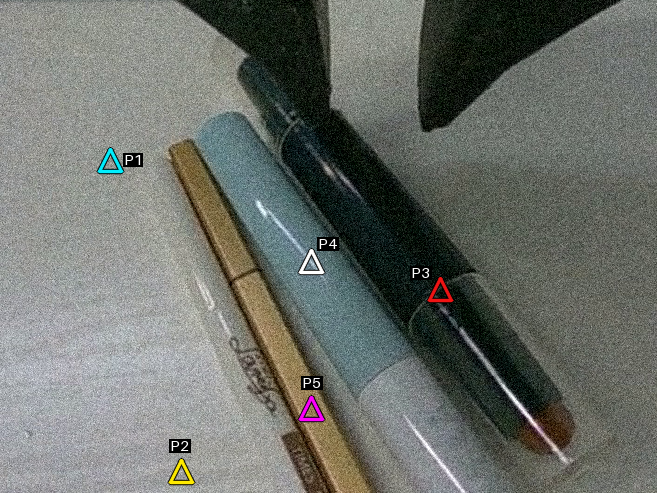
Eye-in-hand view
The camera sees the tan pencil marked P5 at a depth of 13.0 cm.
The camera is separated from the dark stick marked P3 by 12.7 cm.
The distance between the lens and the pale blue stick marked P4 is 13.7 cm.
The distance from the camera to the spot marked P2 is 13.0 cm.
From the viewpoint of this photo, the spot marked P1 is 17.0 cm away.
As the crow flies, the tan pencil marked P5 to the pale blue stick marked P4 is 2.7 cm.
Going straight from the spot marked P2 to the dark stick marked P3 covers 5.5 cm.
